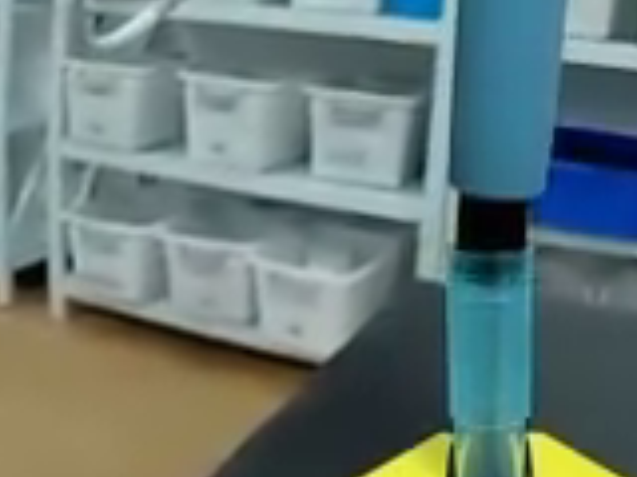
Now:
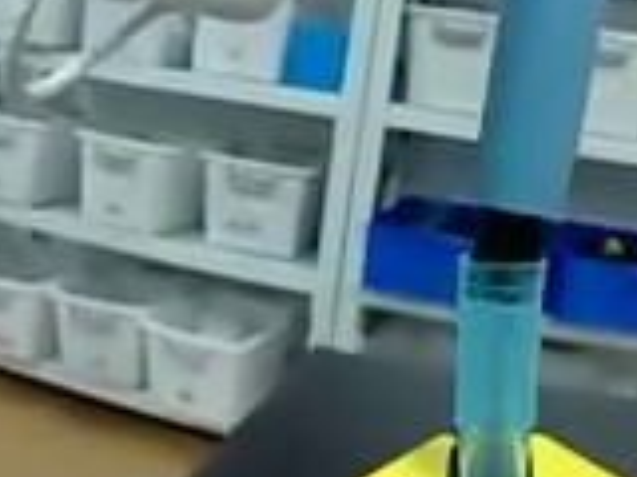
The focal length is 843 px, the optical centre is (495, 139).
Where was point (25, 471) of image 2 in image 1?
[136, 410]
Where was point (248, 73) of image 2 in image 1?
[347, 5]
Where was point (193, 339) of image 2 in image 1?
[301, 273]
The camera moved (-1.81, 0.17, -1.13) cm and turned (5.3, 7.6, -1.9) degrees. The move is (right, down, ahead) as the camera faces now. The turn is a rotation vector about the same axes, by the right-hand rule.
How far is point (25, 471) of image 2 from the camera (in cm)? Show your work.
Match in image 1: (136, 410)
Lens distortion: too large to triangulate
Depth: about 162.1 cm
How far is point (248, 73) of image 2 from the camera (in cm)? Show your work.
Match in image 1: (347, 5)
Lens distortion: too large to triangulate
Depth: about 197.6 cm
